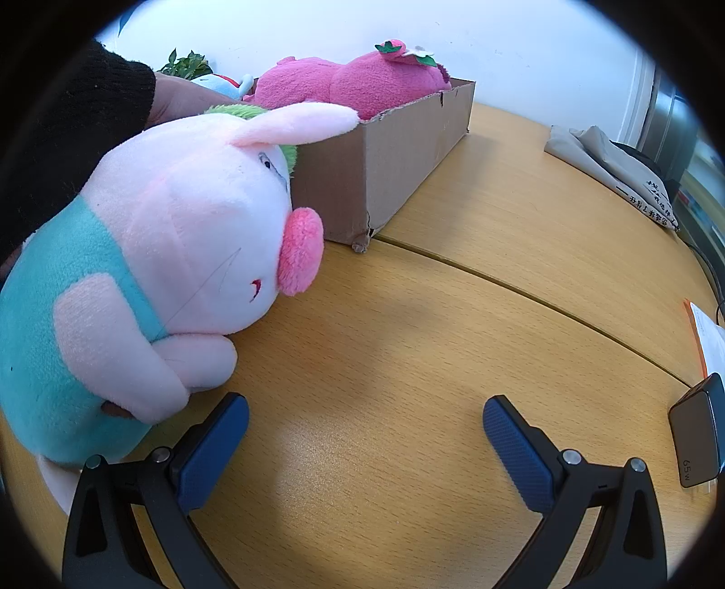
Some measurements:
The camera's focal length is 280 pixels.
Range to the surface at (566, 409)?
10.7 cm.
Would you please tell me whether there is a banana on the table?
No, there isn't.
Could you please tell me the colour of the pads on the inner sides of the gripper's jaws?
Dark blue
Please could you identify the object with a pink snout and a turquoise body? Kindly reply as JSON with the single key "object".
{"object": "plush pig toy"}
Quick one: depth of the surface at (290, 299)?
14.9 cm.
Is the surface at (395, 388) nearer the camera than the box at pixel (390, 154) is? Write 1 for yes and 0 for no.
1
